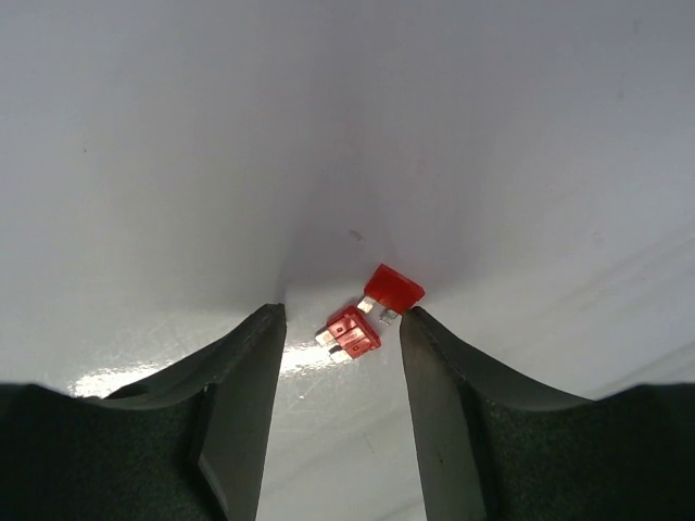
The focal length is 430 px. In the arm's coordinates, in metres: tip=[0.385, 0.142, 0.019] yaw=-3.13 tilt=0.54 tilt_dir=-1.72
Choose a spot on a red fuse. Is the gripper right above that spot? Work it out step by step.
Red fuse: at (349, 337)
Spot straight below the gripper: (333, 306)
Error right in the picture ≈ 0.006 m
Error up in the picture ≈ -0.011 m
Picture right, in the arm's axes = (cos(yaw), sin(yaw)) = (cos(-3.13), sin(-3.13)) = (-1.000, -0.012)
Picture up, in the arm's axes = (-sin(yaw), cos(yaw)) = (0.012, -1.000)
Move = error right * picture right + error up * picture up = 0.006 * (-1.000, -0.012) + (-0.011) * (0.012, -1.000) = (-0.006, 0.011) m
New position = tip + move = (0.385, 0.142) + (-0.006, 0.011) = (0.379, 0.153) m
Length of the move = sqrt((-0.006)^2 + 0.011^2) = 0.013 m
Lined up (within 0.02 m)? 0.013 < 0.02, so yes
